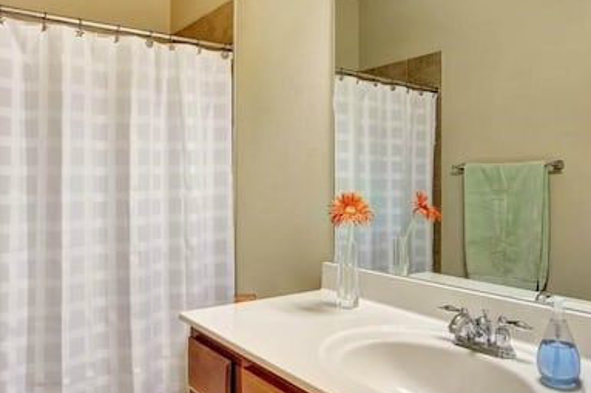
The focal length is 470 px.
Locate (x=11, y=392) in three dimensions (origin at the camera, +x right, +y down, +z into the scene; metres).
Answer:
(-0.97, 0.67, 1.71)

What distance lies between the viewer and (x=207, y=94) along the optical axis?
6.67ft

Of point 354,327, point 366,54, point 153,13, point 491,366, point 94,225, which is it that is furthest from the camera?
point 153,13

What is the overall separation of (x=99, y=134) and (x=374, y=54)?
3.54 ft

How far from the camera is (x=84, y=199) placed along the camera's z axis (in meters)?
1.81

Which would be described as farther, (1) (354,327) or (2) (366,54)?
(2) (366,54)

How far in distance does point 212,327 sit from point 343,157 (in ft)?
2.23

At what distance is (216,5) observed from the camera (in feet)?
7.12

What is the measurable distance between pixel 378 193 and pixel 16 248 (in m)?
1.26

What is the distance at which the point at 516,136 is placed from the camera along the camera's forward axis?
3.73 ft

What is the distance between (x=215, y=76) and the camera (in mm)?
2041

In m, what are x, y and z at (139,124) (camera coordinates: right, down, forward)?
(-0.61, -0.29, 1.90)

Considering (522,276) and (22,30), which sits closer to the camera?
(522,276)

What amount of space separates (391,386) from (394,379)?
0.02m

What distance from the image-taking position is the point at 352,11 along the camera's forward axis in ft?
4.98

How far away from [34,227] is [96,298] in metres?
0.35

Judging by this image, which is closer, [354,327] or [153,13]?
[354,327]

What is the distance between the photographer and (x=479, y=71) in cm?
122

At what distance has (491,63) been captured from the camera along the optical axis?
1190 millimetres

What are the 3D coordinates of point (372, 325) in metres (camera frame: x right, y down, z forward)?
(0.20, 0.33, 1.21)

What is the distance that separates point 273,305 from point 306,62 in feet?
2.76

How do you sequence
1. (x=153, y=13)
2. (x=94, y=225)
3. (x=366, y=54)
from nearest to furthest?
(x=366, y=54) < (x=94, y=225) < (x=153, y=13)

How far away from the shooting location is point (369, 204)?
4.95 ft
